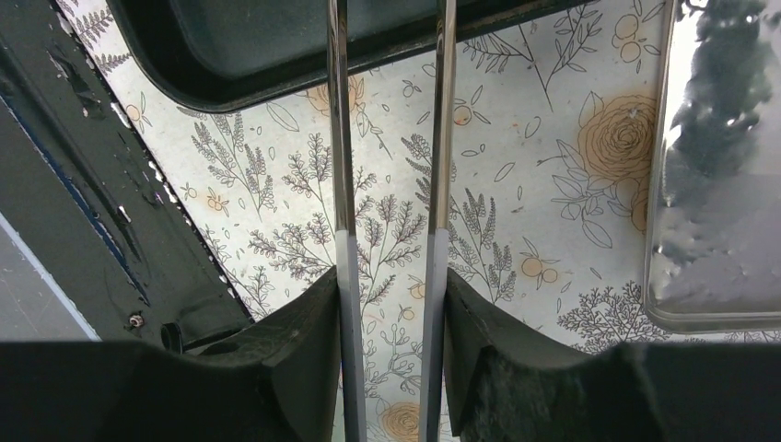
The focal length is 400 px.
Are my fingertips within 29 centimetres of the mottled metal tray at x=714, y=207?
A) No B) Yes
B)
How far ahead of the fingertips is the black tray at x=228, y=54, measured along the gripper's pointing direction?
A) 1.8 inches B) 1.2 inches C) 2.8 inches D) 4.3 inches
D)
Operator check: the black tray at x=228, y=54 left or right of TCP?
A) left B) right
A)
